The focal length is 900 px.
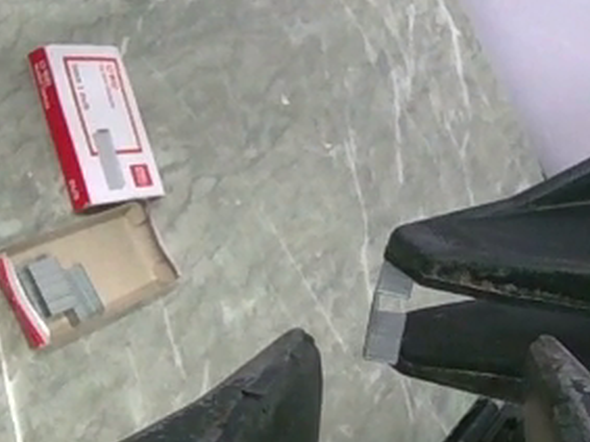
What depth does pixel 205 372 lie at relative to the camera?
1.331 ft

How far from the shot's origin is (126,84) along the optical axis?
410 mm

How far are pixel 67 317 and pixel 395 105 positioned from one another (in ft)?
0.935

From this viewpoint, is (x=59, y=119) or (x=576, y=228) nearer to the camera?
(x=576, y=228)

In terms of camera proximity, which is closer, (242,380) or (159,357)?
(242,380)

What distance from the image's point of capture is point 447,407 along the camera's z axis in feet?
1.705

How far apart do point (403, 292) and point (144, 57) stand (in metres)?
0.312

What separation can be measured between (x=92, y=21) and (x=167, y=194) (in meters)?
0.084

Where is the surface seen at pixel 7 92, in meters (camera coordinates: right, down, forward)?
(-0.111, -0.051, 0.383)

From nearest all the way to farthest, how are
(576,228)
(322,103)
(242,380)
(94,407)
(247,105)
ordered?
(242,380) → (576,228) → (94,407) → (247,105) → (322,103)

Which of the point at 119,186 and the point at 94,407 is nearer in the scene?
the point at 94,407

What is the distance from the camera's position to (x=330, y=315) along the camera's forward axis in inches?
18.66

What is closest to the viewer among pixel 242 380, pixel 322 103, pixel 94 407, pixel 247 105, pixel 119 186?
pixel 242 380

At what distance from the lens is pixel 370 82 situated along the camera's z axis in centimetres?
57.2

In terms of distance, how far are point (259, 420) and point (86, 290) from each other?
0.912 ft

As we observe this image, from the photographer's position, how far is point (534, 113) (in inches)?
29.77

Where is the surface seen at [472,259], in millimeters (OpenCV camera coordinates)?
(30, 7, 150)

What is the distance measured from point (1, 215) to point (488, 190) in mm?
371

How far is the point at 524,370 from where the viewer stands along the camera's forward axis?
0.453 ft

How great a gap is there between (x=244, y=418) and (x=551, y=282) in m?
0.065

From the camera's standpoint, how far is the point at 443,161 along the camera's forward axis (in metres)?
0.602

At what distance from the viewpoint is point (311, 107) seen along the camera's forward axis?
51.9 cm

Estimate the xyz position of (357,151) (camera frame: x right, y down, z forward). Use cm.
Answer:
(3.9, -4.1, 53.8)
